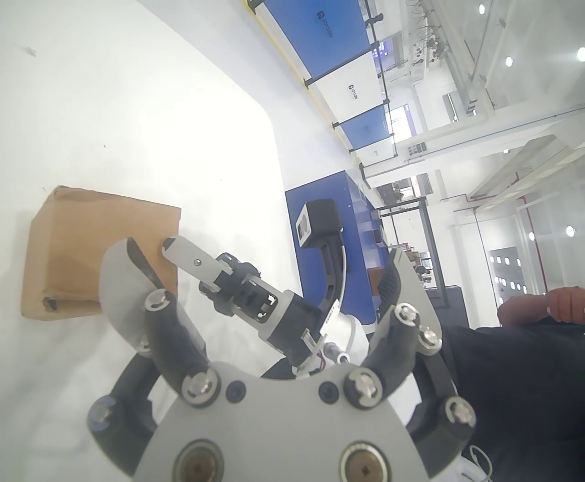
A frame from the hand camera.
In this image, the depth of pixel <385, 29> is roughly 4.48 m.
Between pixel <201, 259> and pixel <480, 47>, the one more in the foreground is pixel <201, 259>.
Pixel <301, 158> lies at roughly 2.70 m from the camera.
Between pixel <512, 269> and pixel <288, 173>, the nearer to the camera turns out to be pixel <288, 173>.
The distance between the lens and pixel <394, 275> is 0.11 m.
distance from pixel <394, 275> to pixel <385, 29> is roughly 6.77 m
